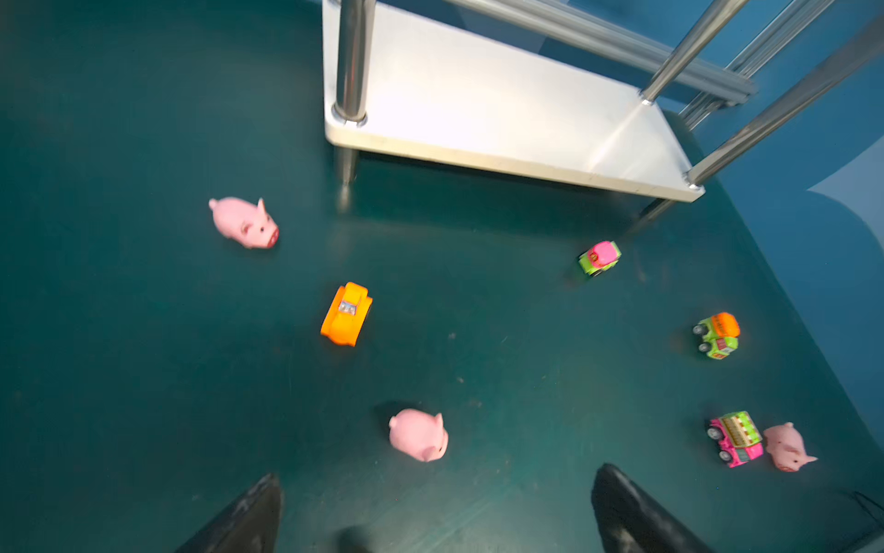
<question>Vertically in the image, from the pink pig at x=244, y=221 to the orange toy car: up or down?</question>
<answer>down</answer>
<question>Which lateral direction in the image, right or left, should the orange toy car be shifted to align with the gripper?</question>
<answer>right</answer>
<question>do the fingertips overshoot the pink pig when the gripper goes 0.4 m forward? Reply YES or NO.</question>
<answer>YES</answer>
